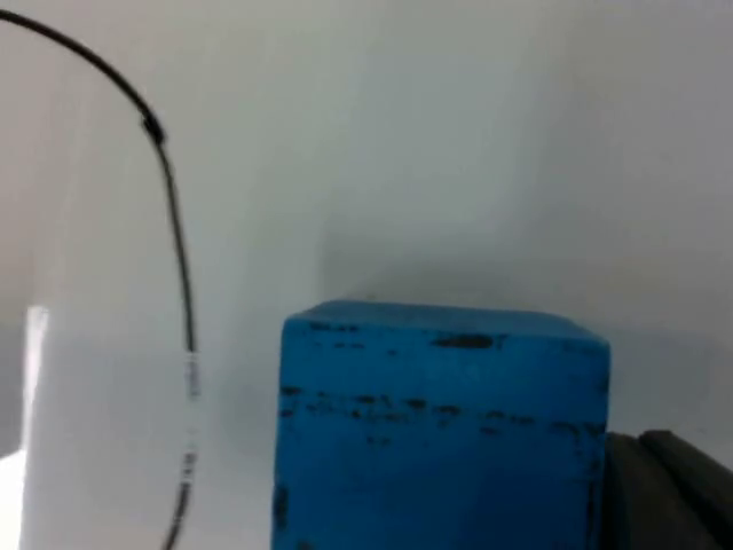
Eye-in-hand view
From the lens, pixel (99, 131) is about 16.4 centimetres away.
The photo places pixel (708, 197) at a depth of 14.8 centimetres.
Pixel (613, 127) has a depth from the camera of 15.0 centimetres.
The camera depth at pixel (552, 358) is 10.2 centimetres.
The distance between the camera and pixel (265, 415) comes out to 16.1 centimetres.
